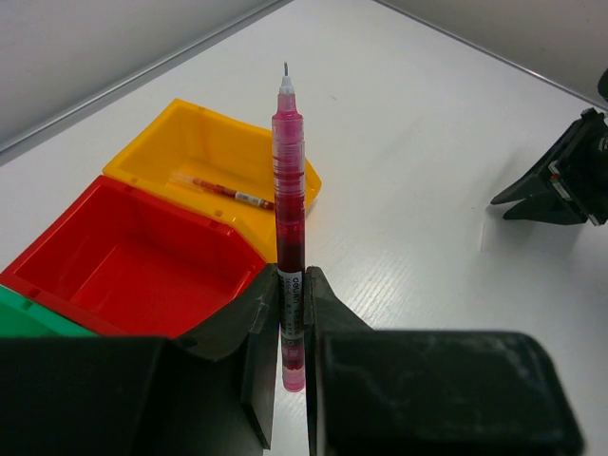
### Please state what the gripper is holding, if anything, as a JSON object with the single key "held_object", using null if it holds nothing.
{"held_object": "pink pen"}

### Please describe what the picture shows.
A black gripper holds a pink pen upright above a pale surface with yellow-orange, red and green bins on the left, while part of another dark gripper is visible on the right.

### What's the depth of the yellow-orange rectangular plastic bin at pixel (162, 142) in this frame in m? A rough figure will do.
0.39 meters

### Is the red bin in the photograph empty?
Yes, the red bin is empty.

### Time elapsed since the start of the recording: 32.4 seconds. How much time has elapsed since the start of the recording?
The elapsed time is 32.4 seconds.

